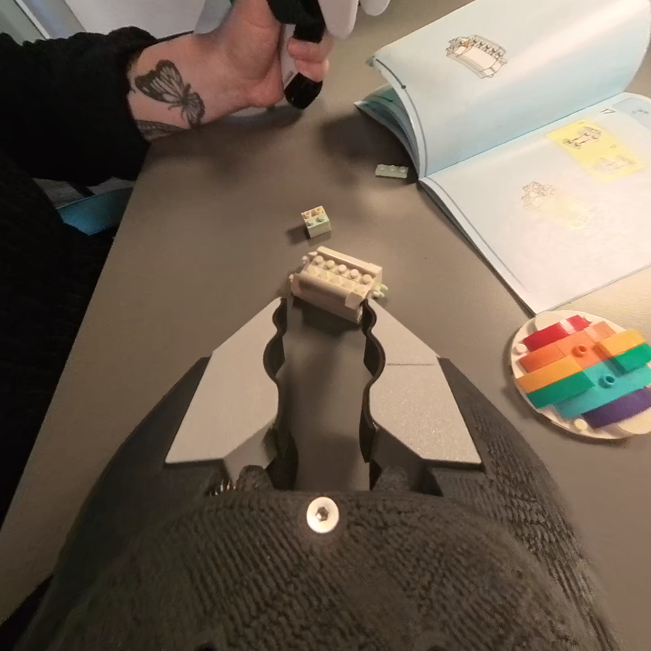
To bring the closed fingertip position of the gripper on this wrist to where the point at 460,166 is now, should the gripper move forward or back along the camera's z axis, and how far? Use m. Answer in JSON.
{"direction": "forward", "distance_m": 0.049}

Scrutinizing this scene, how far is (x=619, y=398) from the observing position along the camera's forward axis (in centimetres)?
12.3

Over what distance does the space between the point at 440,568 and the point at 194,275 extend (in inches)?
8.30

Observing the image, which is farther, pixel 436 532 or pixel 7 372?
pixel 7 372

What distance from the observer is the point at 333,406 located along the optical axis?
0.150 m

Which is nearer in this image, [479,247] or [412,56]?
[479,247]

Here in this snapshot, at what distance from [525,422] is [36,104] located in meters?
0.448

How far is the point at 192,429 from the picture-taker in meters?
0.070

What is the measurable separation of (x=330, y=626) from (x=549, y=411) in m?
0.141

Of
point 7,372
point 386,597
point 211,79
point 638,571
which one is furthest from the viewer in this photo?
point 211,79

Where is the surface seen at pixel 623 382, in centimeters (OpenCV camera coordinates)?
(13.6, 2.6, 12.5)

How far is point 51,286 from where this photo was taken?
203mm

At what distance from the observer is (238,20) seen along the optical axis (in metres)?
0.191

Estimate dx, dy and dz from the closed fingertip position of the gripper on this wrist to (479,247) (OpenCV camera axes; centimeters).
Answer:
(9.9, -3.6, 2.1)

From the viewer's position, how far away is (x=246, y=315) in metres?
0.182

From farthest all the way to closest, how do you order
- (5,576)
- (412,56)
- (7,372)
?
(412,56)
(7,372)
(5,576)

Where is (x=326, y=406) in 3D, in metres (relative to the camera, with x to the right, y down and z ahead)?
(0.000, 0.044, 0.150)

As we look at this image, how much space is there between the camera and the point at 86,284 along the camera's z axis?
22.5 centimetres

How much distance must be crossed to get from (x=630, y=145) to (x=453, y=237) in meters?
0.139

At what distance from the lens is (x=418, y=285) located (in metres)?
0.171

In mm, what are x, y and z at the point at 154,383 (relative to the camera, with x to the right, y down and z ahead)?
(-107, 36, 171)

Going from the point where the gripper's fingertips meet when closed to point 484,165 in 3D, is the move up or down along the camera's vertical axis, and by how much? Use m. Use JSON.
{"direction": "up", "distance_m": 0.103}

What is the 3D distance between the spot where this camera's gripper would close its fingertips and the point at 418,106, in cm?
15.3

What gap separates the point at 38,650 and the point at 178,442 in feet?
0.109

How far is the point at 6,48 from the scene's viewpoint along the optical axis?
233 mm

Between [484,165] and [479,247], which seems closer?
[479,247]

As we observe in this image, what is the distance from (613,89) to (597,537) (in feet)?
0.962
